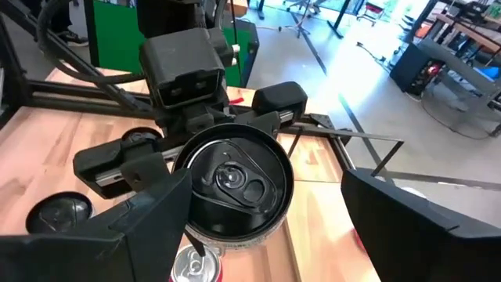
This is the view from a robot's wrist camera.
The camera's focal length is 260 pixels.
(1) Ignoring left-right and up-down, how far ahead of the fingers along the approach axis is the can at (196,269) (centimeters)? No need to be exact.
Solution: Approximately 11 centimeters.
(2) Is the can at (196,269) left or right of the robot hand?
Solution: Left, I think.
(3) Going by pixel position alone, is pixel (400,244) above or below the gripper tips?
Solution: Pixel (400,244) appears below the gripper tips in the photo.
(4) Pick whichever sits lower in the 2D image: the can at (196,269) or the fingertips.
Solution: The can at (196,269) is lower in the 2D image.
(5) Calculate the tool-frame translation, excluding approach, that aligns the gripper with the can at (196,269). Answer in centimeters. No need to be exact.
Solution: Move the gripper 7 centimeters to the left and 17 centimeters down.
